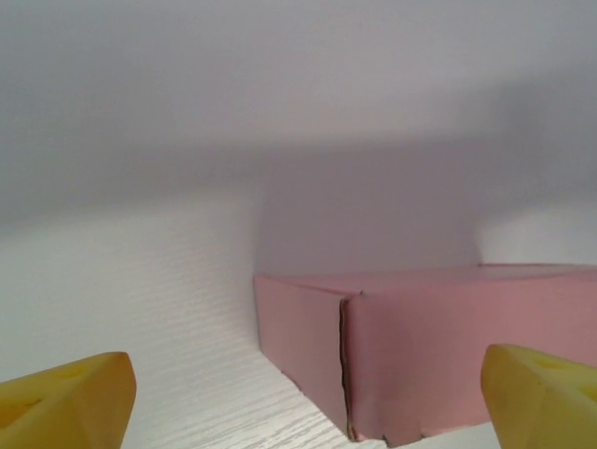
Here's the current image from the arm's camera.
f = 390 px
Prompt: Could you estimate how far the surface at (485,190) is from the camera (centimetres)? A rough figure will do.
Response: 26 cm.

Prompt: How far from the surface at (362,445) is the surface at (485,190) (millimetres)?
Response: 178 mm.

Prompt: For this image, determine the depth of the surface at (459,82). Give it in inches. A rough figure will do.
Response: 10 in.

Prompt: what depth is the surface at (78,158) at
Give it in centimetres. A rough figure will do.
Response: 17 cm.

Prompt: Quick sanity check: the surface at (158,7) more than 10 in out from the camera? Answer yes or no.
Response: No.

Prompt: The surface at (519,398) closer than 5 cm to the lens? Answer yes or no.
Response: No.

